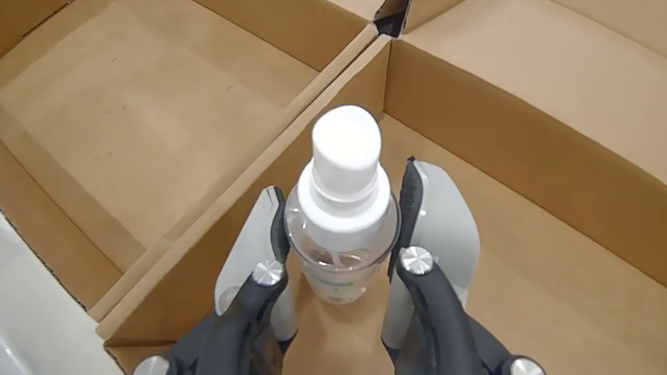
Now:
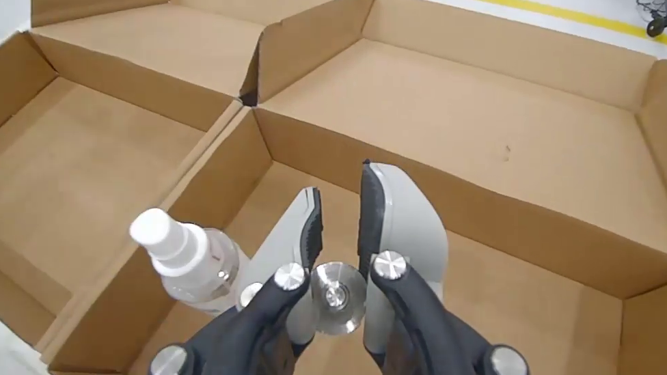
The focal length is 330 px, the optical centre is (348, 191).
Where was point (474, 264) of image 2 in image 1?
[625, 294]
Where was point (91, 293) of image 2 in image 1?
[171, 251]
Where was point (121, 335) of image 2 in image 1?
[194, 303]
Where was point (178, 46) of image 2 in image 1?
out of view
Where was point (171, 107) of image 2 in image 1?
[265, 22]
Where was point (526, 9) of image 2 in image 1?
out of view
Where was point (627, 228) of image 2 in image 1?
out of view
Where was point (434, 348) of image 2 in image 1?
on the gripper
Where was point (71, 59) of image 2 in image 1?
out of view
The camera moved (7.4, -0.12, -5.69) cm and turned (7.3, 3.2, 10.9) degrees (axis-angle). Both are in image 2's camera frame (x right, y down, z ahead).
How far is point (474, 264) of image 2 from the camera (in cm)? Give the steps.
Same point in image 1: (625, 294)
Lens distortion: too large to triangulate
Depth ≈ 24.8 cm
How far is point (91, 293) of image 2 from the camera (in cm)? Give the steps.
Same point in image 1: (171, 251)
Lens distortion: small
Without the rotation = (171, 251) rotated by (-7.3, -3.2, -10.9) degrees = (159, 335)
Parallax in x = 159 − 91 = 68 px
Pixels from centre = 159 − 348 = -189 px
Depth = (focal length × move right − pixels from centre × move ahead) ÷ parallax = (330 × 7.4 − (-189) × (-5.69)) ÷ 68 = (2442 − 1075.41) ÷ 68 = 1366.59 ÷ 68 = 20.1 cm
